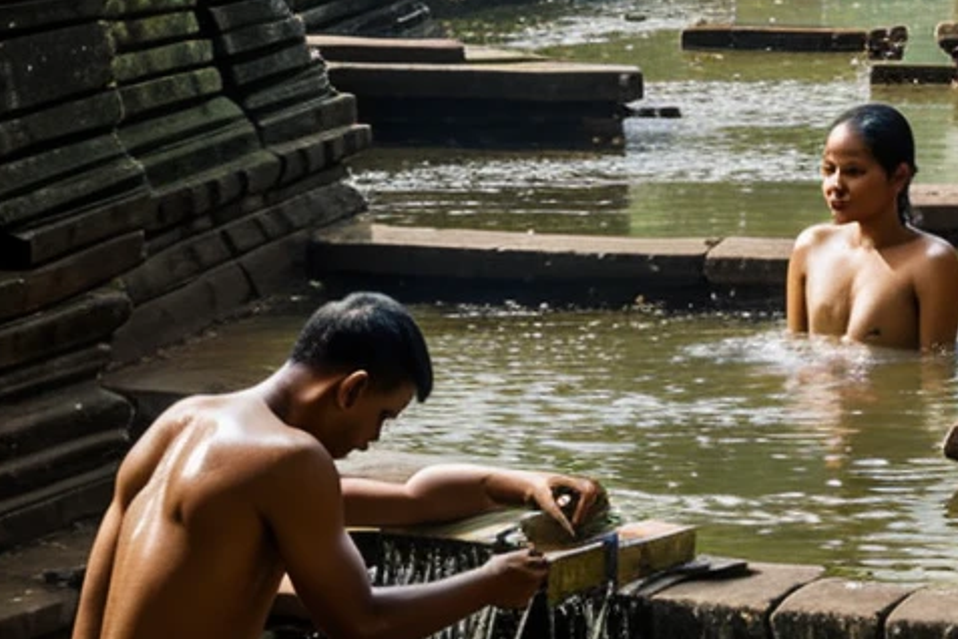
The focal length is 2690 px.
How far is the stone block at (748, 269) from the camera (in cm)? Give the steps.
Opposite edges: (703, 269), (786, 269)
True size ≈ 29.0 cm
Size in the image = 786 - 703 = 83 px
Distance from the camera = focal length · true size / size in the image = 2690 · 29.0 / 83 = 939.9 cm
